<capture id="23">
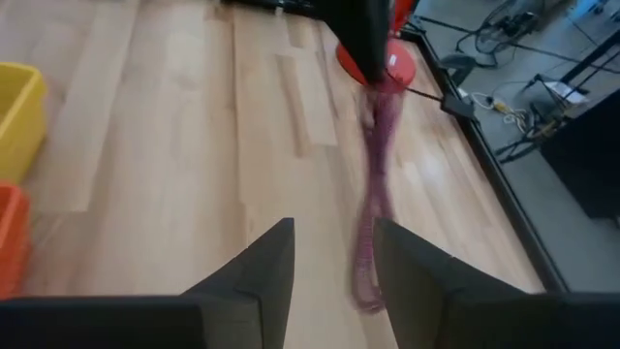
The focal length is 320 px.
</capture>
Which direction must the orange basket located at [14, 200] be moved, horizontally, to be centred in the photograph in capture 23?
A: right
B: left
A: right

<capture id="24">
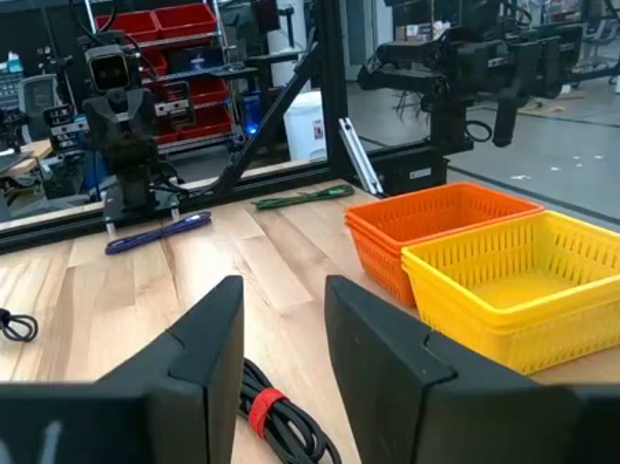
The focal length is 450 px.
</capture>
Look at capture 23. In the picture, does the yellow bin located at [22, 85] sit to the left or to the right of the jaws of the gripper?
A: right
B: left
B: left

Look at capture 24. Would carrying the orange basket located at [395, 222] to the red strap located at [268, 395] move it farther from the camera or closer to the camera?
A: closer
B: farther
A: closer

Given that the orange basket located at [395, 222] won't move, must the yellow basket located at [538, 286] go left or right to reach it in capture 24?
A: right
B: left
B: left

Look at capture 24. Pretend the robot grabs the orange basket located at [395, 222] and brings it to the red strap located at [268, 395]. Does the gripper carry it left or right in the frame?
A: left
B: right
A: left

